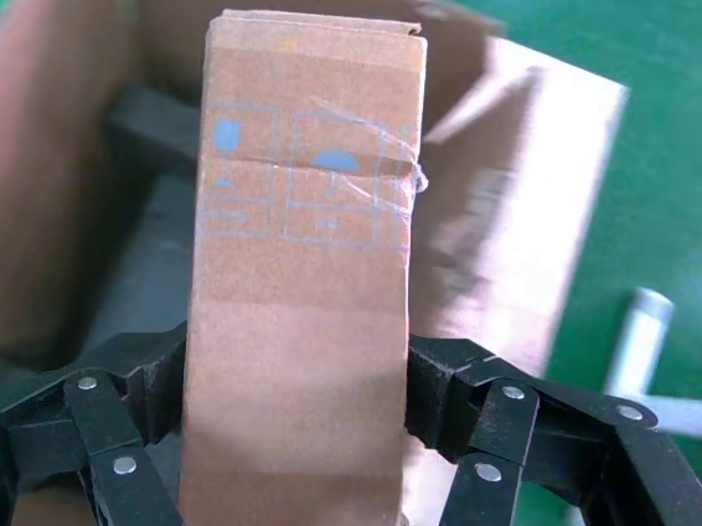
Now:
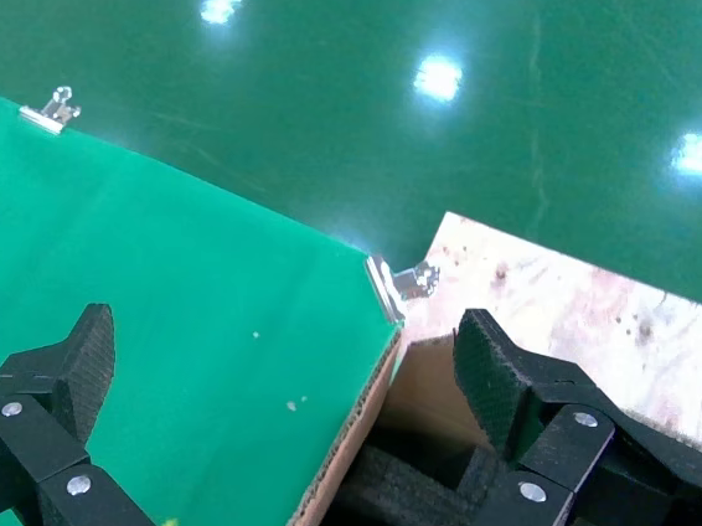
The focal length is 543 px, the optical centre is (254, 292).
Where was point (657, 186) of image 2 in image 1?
out of view
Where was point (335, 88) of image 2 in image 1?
out of view
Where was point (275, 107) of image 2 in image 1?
out of view
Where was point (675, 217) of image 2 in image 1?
out of view
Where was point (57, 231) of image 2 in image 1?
out of view
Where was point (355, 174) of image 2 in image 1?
out of view
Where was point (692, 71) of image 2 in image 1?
out of view
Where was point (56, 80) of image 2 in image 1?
out of view
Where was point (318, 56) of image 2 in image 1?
out of view
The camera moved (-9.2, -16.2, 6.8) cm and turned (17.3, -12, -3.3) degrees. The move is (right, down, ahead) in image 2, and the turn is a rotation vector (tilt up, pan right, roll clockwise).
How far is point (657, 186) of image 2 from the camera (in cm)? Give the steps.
Same point in image 1: out of view, so can't triangulate
Estimated depth ≈ 55.6 cm
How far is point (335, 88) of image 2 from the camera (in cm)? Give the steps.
Same point in image 1: out of view, so can't triangulate
Estimated depth ≈ 64.4 cm
